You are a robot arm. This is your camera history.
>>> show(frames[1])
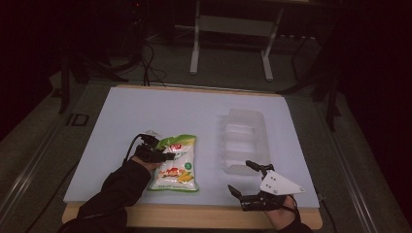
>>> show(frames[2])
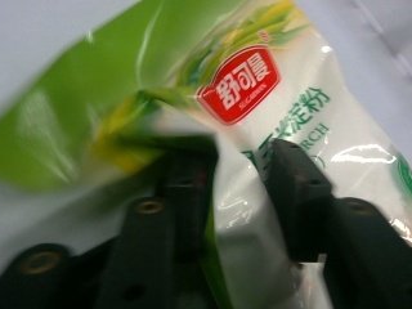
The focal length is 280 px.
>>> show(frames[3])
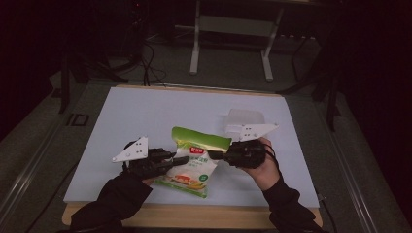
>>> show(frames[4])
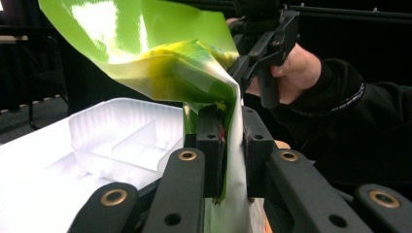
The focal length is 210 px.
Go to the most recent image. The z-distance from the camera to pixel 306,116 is thirty centimetres.
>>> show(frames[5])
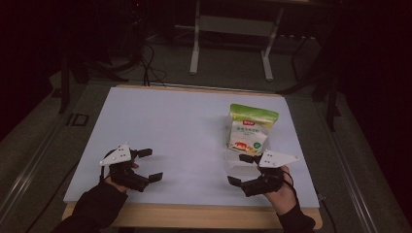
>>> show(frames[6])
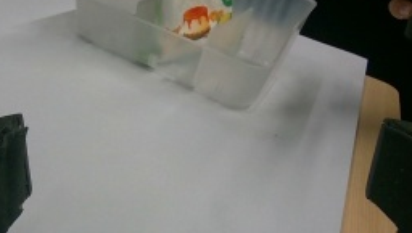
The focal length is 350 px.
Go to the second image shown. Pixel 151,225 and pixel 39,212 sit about five centimetres from each other.
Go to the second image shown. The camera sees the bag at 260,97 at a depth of nine centimetres.
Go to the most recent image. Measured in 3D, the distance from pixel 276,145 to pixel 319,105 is eleven centimetres.
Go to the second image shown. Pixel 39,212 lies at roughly ten centimetres from the camera.
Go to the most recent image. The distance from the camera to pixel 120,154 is twenty-five centimetres.
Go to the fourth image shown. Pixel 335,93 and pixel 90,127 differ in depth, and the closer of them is pixel 335,93.
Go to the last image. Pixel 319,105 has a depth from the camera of thirty-nine centimetres.
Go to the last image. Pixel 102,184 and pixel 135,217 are three centimetres apart.
